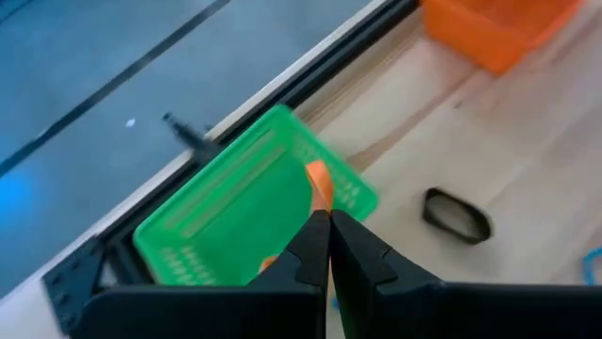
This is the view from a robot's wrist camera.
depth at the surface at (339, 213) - 103 mm
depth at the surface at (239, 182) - 272 mm
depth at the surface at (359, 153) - 282 mm
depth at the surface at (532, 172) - 249 mm
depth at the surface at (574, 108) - 261 mm
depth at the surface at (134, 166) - 1384 mm
